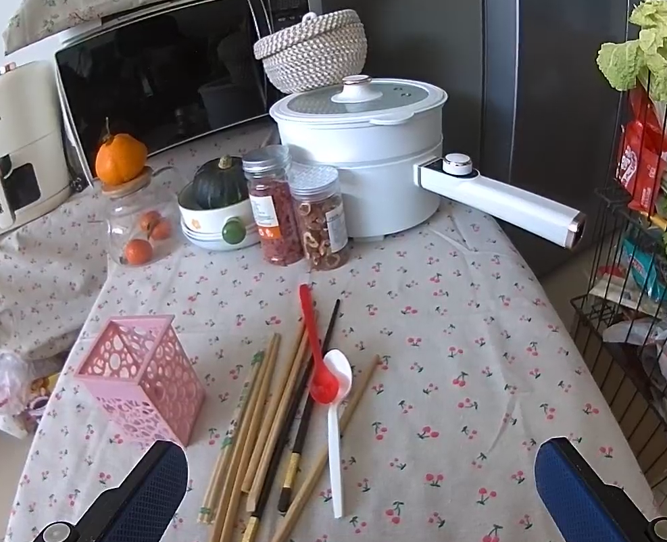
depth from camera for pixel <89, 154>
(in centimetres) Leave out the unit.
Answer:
59.5
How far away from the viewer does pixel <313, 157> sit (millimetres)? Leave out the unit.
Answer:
492
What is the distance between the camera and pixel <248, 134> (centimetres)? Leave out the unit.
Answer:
76.6
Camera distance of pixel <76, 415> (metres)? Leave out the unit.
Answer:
0.377
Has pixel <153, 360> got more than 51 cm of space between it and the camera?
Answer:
No
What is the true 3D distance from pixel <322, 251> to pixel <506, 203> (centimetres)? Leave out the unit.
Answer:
22.4
